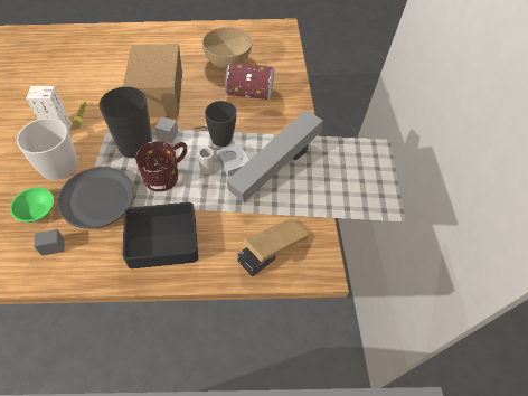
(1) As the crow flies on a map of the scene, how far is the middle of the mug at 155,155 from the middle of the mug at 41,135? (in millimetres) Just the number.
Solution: 233
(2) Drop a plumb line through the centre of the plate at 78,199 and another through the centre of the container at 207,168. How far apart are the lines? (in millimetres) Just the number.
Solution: 239
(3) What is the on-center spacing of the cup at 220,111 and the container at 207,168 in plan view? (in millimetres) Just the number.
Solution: 93
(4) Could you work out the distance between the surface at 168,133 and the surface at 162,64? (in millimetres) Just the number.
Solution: 178
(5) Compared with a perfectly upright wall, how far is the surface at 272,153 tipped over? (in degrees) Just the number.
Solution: 81
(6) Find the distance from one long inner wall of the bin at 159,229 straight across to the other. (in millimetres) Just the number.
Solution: 106
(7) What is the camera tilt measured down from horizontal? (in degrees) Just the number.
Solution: 53
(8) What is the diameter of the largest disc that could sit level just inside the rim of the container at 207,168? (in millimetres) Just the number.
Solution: 26
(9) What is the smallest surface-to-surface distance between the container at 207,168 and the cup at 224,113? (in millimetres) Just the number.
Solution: 45
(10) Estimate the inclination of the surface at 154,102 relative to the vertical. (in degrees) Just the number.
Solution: 0
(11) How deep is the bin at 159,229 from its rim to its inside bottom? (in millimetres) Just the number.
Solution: 33
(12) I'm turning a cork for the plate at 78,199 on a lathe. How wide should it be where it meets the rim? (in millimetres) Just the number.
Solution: 149
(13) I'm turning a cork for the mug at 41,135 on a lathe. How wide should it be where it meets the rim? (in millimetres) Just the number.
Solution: 93
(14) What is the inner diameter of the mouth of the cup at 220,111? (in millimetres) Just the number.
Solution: 64
